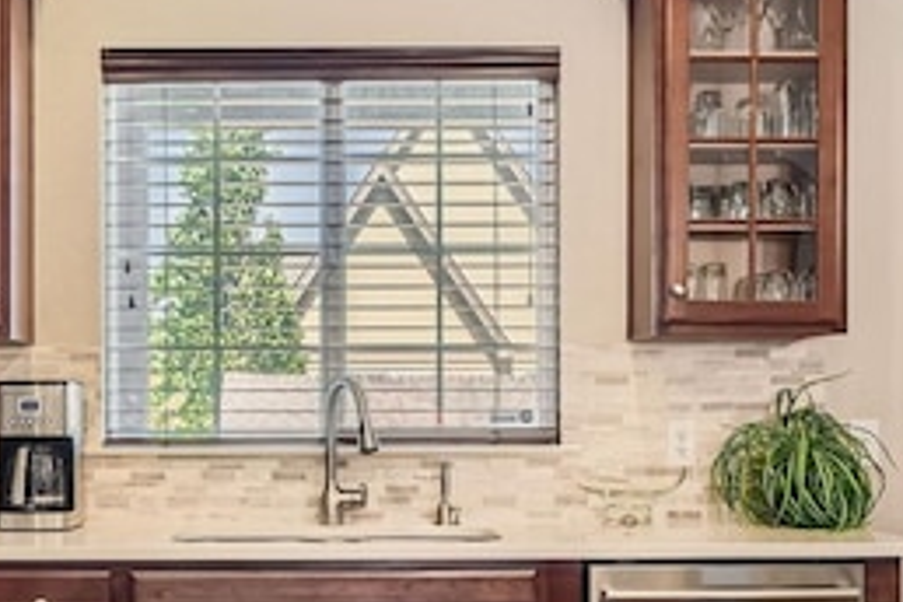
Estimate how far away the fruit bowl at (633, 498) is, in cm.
351.4
